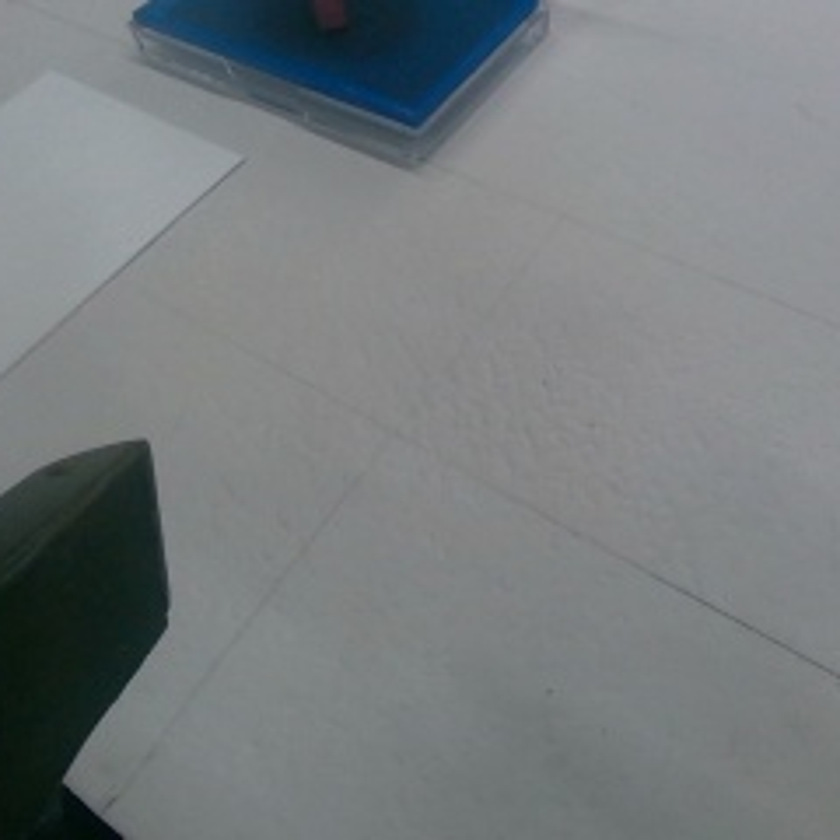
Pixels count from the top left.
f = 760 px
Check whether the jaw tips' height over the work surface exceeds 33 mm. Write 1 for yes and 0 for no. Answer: 1
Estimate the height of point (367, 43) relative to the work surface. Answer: 16 mm
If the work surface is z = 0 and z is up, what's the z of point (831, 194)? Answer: 0 mm
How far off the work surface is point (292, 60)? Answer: 16 mm
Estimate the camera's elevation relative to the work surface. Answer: 175 mm
